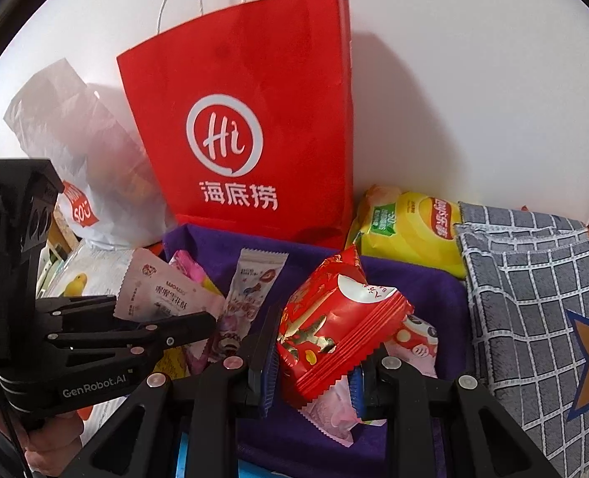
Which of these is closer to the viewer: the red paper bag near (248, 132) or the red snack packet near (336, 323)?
the red snack packet
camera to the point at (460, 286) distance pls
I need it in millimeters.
approximately 214 mm
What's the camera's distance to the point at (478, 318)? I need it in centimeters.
approximately 16.5 cm
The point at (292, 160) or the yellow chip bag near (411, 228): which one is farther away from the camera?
the yellow chip bag near (411, 228)
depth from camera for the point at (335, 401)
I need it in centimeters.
approximately 14.3 cm
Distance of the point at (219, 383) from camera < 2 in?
no
